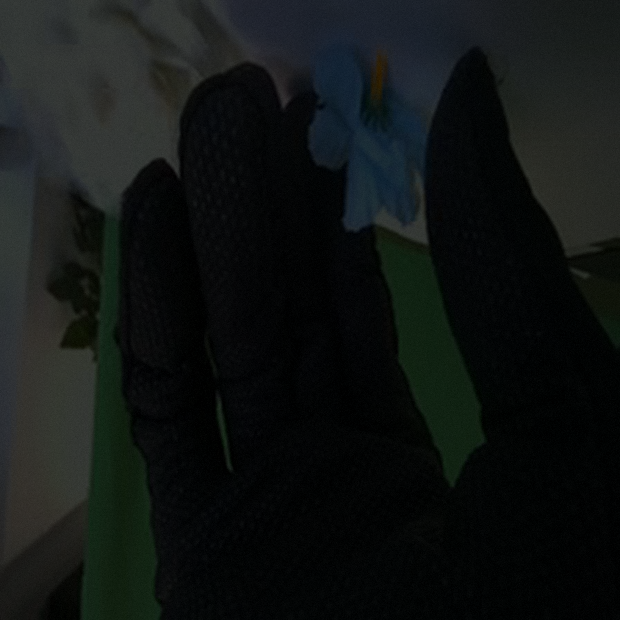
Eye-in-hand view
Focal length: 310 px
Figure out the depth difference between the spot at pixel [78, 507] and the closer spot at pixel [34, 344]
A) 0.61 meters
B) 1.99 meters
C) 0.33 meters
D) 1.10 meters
A)
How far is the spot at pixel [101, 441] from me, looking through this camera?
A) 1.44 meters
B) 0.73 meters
B)
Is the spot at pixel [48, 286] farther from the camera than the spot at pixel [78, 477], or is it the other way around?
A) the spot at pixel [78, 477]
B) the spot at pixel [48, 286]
A)
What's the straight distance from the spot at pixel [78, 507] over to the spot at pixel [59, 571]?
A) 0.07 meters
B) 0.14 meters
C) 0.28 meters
C)
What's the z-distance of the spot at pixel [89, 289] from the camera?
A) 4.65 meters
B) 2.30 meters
B)
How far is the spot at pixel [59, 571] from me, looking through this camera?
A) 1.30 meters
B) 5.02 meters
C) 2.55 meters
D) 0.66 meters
C)
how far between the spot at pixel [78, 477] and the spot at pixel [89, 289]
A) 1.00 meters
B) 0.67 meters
A)
